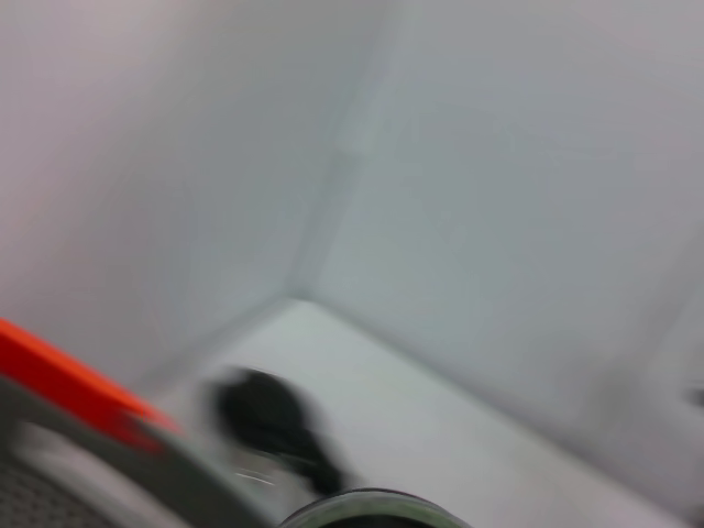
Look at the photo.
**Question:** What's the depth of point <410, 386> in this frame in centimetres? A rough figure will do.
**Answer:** 82 cm

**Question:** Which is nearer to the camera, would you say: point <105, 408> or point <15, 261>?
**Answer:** Point <105, 408>

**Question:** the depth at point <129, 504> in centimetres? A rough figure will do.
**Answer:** 35 cm

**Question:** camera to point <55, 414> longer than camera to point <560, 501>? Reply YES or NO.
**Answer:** NO

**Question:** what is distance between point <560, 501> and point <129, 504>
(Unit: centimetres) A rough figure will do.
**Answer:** 54 cm

